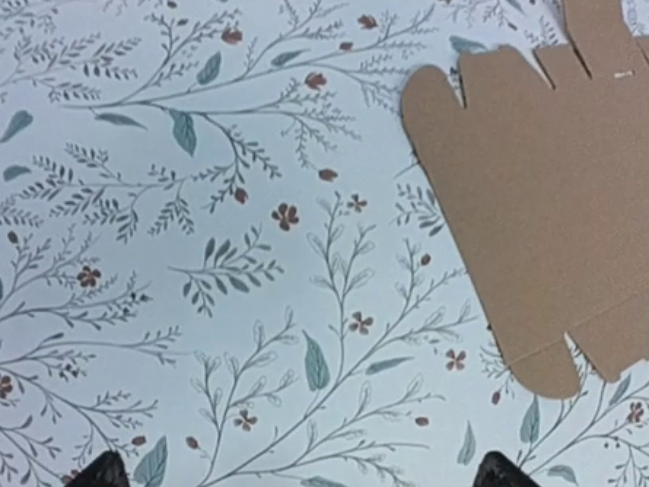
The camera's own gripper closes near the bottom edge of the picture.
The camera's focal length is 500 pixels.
the brown cardboard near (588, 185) depth along approach from the gripper tips:
25 centimetres.
lateral correction for the brown cardboard:
Right 21 centimetres.
